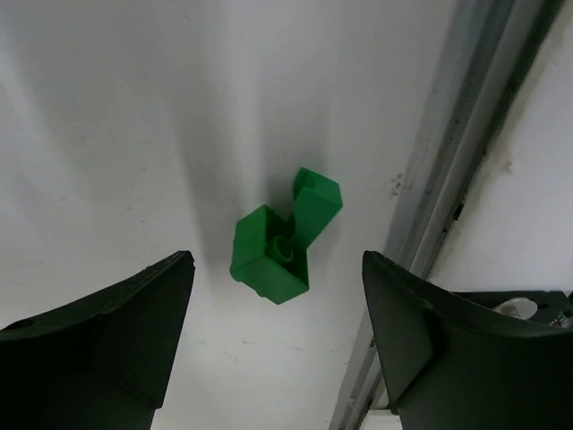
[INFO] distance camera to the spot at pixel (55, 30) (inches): 4.4
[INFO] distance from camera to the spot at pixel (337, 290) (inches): 8.3
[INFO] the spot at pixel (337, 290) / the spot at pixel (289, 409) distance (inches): 7.7
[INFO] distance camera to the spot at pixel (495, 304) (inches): 8.6
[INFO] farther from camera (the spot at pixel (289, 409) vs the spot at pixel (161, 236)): spot at pixel (289, 409)
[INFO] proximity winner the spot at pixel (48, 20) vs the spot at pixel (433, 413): spot at pixel (433, 413)
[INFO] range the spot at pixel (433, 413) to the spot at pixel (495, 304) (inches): 6.7
